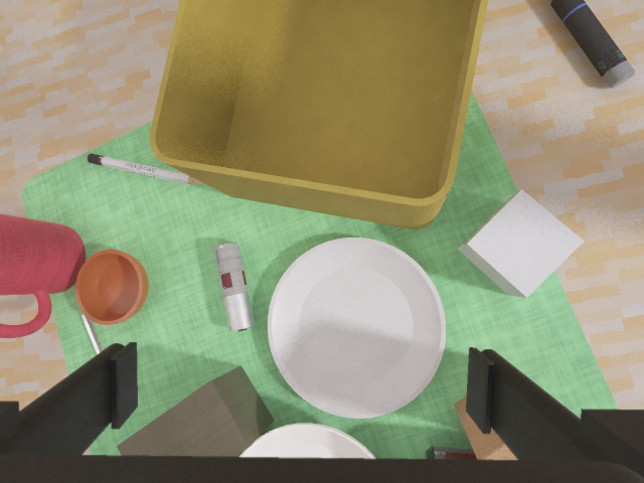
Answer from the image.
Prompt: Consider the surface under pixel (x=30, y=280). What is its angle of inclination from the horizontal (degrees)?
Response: 90

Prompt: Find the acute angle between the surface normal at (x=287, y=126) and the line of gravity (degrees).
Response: 0

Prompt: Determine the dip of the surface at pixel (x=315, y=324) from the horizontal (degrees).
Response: 0

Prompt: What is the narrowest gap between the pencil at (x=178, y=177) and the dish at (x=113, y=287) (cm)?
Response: 7.0

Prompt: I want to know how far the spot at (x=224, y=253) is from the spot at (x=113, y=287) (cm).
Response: 11.8

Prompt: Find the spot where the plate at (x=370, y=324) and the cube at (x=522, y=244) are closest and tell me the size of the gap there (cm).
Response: 3.1

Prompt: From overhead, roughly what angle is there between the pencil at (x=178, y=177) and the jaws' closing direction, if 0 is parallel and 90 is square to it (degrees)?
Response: 13

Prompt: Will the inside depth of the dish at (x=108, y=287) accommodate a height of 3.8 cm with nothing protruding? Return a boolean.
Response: False

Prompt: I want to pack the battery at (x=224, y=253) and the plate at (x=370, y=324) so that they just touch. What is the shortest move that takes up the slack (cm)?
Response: 1.2

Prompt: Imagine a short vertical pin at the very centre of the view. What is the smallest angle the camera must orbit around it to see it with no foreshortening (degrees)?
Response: 79

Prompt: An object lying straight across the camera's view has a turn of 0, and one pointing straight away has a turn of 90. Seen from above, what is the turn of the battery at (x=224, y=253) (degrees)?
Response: 77

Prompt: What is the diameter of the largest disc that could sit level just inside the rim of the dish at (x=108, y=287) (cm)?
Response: 5.8

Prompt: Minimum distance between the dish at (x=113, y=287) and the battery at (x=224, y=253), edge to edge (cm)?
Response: 6.5

